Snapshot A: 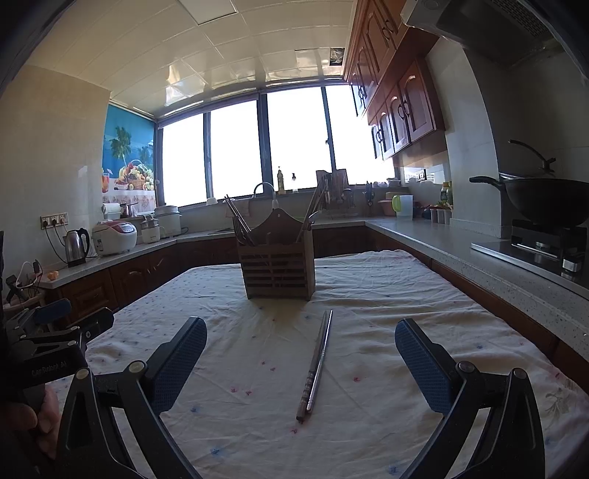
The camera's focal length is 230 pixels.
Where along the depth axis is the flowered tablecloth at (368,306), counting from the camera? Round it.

roughly 39cm

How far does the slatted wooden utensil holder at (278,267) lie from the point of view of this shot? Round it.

roughly 45cm

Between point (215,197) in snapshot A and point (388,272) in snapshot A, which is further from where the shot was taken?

point (215,197) in snapshot A

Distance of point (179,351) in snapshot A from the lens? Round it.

roughly 8cm

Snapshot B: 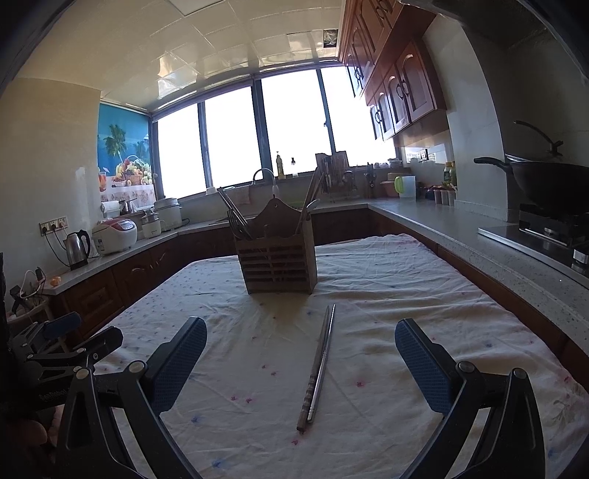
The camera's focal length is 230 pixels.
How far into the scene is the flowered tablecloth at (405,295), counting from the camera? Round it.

roughly 36cm

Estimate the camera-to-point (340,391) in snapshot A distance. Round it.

roughly 20cm

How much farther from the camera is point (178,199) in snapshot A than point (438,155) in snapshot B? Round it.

106cm

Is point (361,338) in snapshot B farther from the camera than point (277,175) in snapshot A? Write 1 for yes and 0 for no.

0

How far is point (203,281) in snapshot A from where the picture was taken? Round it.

roughly 63cm

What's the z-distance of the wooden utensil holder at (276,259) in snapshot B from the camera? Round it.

roughly 43cm

